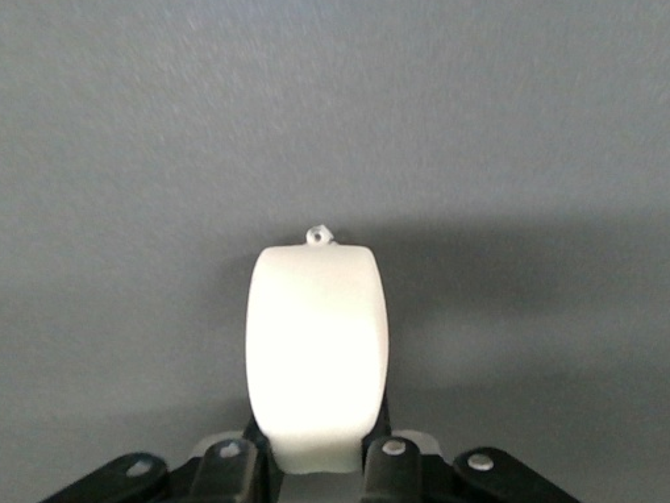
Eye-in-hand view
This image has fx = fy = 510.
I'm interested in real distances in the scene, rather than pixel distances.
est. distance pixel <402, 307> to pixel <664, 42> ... 4 inches.
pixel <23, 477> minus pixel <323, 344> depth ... 2 inches.
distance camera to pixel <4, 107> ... 6 inches.
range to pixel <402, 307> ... 6 inches.
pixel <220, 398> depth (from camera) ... 7 inches.
